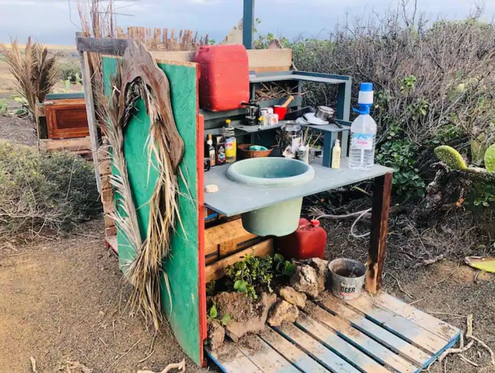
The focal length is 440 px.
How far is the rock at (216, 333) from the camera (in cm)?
259.2
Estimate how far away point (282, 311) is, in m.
2.857
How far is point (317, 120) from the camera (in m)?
3.105
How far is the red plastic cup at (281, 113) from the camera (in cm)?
330.4
